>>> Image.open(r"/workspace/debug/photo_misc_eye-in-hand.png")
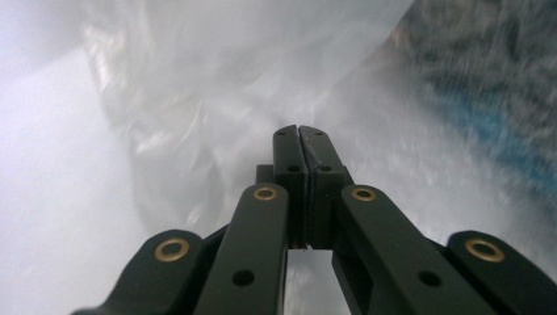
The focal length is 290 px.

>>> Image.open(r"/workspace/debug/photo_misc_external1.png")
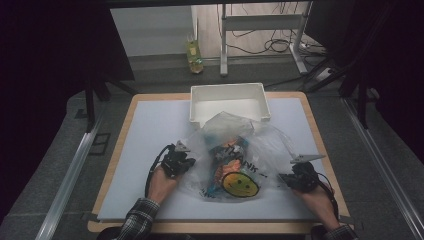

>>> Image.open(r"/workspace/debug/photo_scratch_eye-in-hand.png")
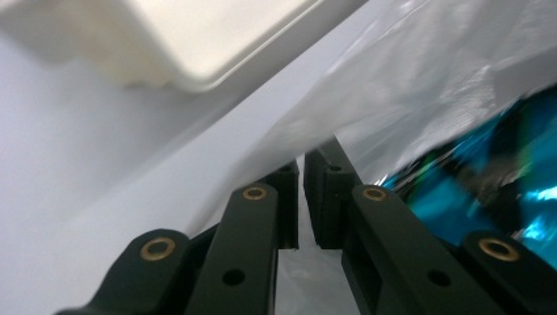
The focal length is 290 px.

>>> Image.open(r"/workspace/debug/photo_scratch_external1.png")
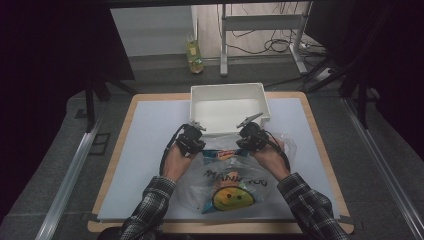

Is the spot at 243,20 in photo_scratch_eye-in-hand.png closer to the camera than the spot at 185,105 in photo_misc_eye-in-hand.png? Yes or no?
No
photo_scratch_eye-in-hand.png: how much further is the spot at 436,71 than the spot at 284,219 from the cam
Approx. 68 millimetres
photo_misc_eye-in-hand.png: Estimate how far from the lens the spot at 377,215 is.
Approx. 67 millimetres
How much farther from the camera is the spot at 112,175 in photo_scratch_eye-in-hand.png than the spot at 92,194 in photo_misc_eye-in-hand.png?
35 millimetres
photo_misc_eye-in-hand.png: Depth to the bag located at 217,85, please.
Approx. 130 millimetres
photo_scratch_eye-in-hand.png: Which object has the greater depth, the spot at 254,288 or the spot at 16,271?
The spot at 16,271
